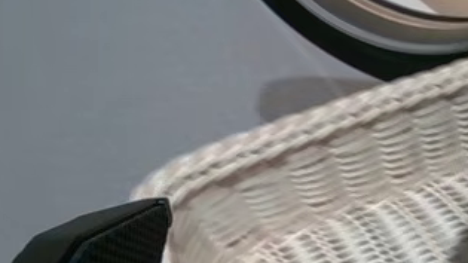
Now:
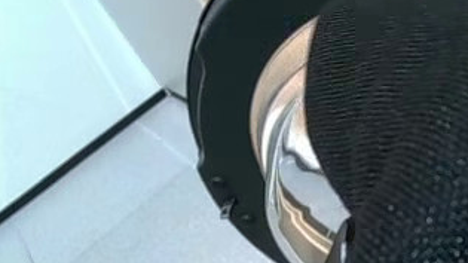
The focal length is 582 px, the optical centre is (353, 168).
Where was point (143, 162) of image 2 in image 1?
out of view
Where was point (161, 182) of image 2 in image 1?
out of view
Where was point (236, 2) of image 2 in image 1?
out of view
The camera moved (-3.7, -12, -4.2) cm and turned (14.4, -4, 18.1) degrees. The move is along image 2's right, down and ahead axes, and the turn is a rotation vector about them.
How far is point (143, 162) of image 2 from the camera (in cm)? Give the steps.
In image 1: out of view, so can't triangulate
Depth by eye ≈ 160.6 cm
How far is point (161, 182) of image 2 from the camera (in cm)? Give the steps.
In image 1: out of view, so can't triangulate
Depth by eye ≈ 148.1 cm
